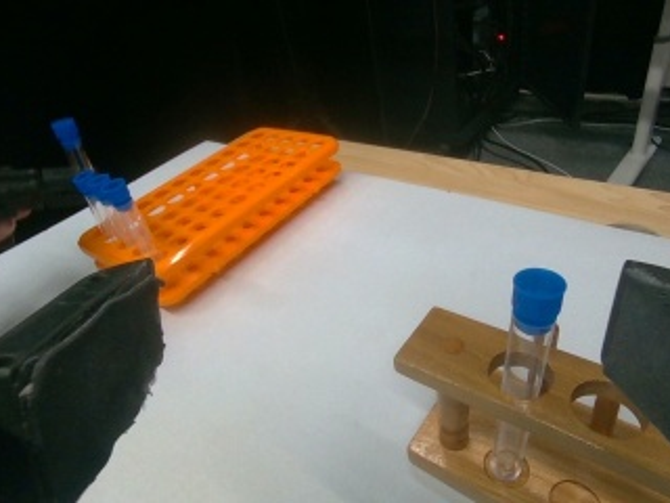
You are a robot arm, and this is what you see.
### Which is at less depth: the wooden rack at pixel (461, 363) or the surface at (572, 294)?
the wooden rack at pixel (461, 363)

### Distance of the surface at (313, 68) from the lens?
157.7 centimetres

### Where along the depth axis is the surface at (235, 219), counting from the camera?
38.6 centimetres

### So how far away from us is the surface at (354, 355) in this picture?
30.1 centimetres

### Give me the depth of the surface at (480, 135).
183.6 centimetres

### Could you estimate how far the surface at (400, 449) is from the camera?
24.3 centimetres

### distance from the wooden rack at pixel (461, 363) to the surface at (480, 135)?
181.8 centimetres

